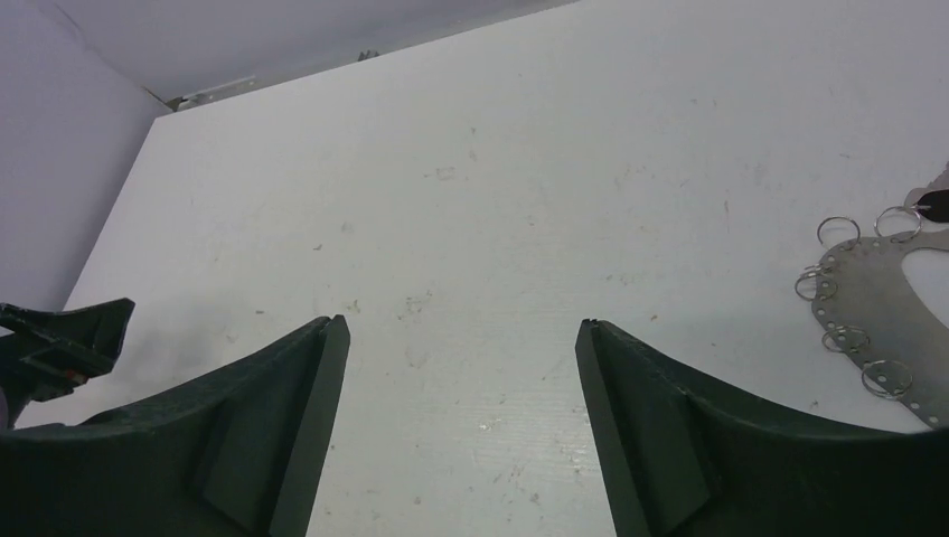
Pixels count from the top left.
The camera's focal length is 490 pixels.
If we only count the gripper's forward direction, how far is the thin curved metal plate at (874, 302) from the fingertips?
I'd say 92 mm.
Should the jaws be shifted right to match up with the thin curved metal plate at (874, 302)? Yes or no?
yes
